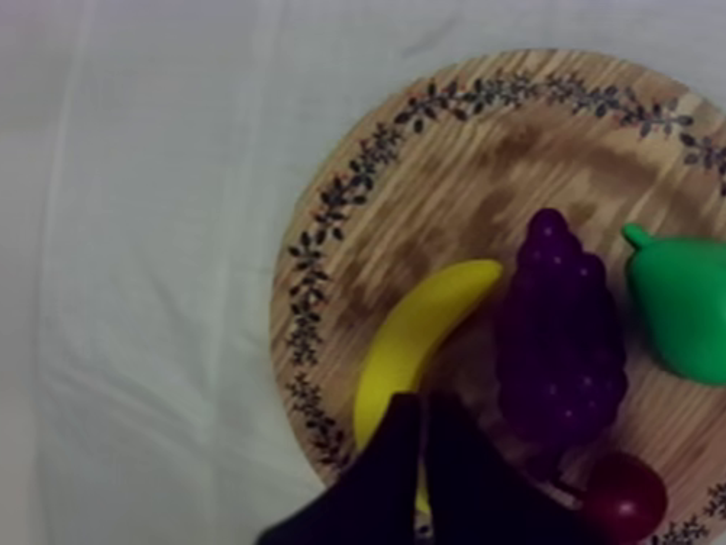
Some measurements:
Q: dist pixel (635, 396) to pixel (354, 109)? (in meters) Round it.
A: 0.23 meters
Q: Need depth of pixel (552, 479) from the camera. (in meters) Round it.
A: The depth is 0.30 meters.
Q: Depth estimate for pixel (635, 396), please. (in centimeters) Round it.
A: 28 centimeters.
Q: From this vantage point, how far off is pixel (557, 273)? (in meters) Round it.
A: Looks like 0.25 meters.
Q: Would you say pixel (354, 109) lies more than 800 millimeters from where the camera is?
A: no
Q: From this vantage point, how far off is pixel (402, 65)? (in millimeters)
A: 315 millimeters.
